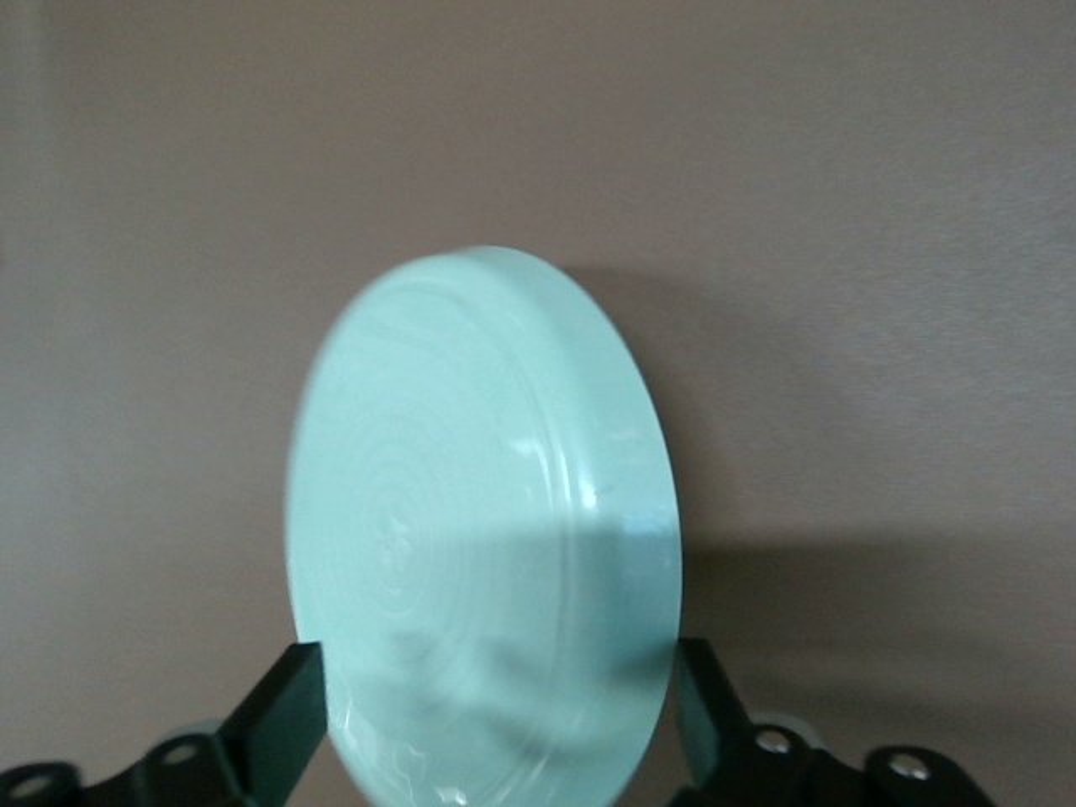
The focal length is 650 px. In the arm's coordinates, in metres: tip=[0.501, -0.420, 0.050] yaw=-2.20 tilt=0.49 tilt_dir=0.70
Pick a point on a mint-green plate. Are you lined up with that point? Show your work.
Mint-green plate: at (483, 528)
Going straight down, the gripper lands at: (509, 653)
Gap right in the image ≈ -0.009 m
Gap up in the image ≈ 0.031 m
Image right, in the arm's axes = (cos(yaw), sin(yaw)) = (cos(-2.20), sin(-2.20)) = (-0.589, -0.808)
Image up, in the arm's axes = (-sin(yaw), cos(yaw)) = (0.808, -0.589)
Move = gap right × image right + gap up × image up = -0.009 × (-0.589, -0.808) + 0.031 × (0.808, -0.589) = (0.030, -0.011) m
New position = tip + move = (0.501, -0.420) + (0.030, -0.011) = (0.531, -0.431) m
Length of the move = √(0.030² + (-0.011)²) = 0.032 m
Lined up (within 0.02 m)? 0.032 ≥ 0.02, so no
